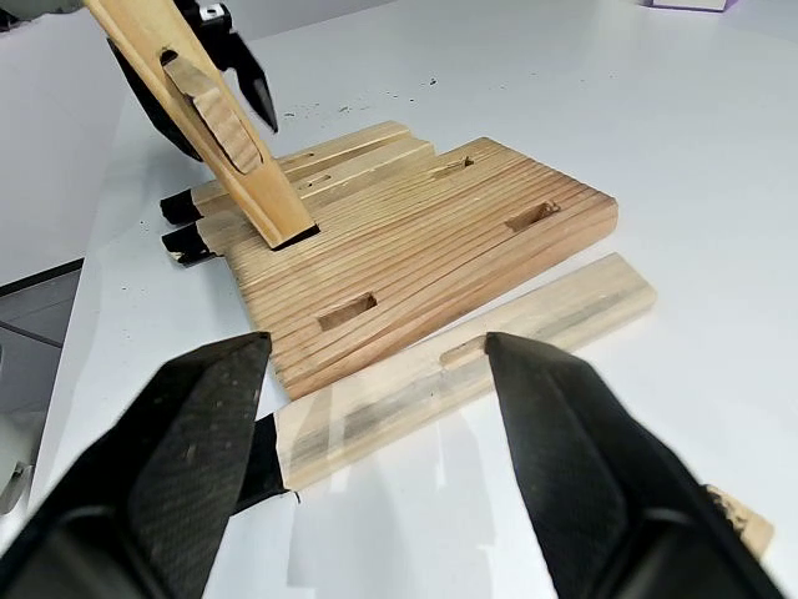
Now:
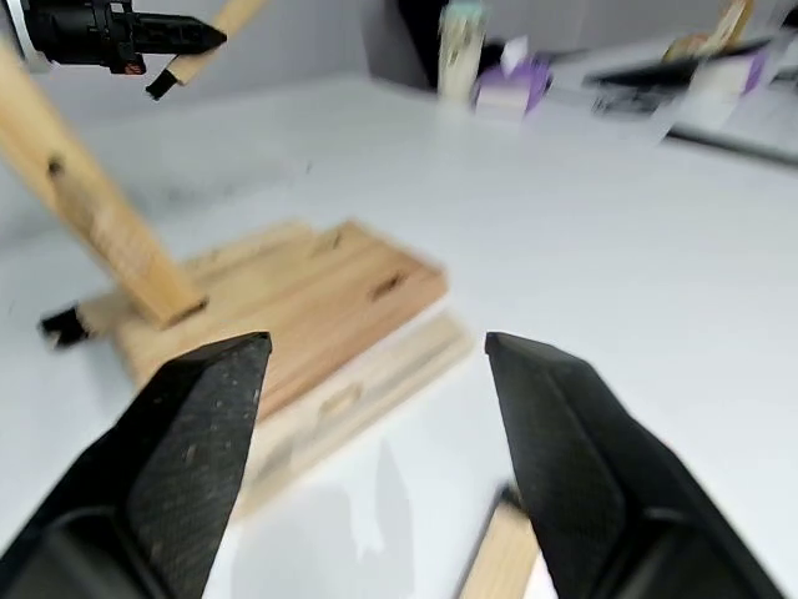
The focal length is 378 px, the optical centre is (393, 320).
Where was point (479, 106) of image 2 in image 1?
[657, 7]
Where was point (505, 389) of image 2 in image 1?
on the gripper
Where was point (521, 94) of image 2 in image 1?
out of view
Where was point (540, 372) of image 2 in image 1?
on the gripper
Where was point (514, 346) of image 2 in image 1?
on the gripper
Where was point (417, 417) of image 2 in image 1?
hidden
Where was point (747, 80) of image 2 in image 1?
out of view
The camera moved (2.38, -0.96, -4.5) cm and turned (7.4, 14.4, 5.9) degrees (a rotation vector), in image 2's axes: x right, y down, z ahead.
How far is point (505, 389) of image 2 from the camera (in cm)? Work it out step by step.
Match in image 1: it moves with the camera, so can't triangulate
Estimated depth ≈ 9.1 cm
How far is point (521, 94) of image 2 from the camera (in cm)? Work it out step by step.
Match in image 1: out of view, so can't triangulate
Estimated depth ≈ 63.5 cm
